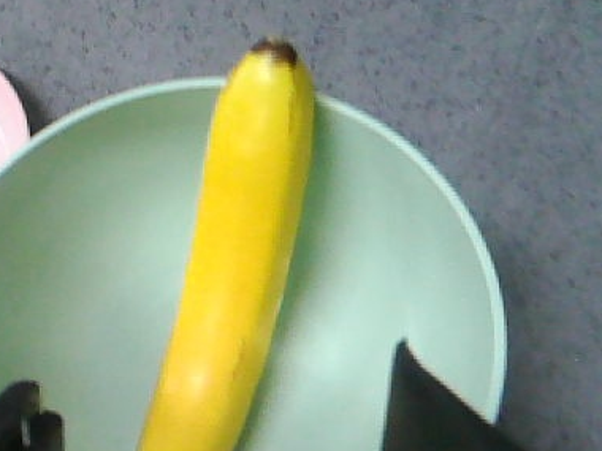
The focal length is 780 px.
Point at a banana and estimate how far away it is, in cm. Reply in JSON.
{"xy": [262, 122], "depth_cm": 26.9}
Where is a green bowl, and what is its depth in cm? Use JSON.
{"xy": [54, 285], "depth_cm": 32.8}
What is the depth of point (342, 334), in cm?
32.9
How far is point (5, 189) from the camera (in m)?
0.298
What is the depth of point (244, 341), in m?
0.294
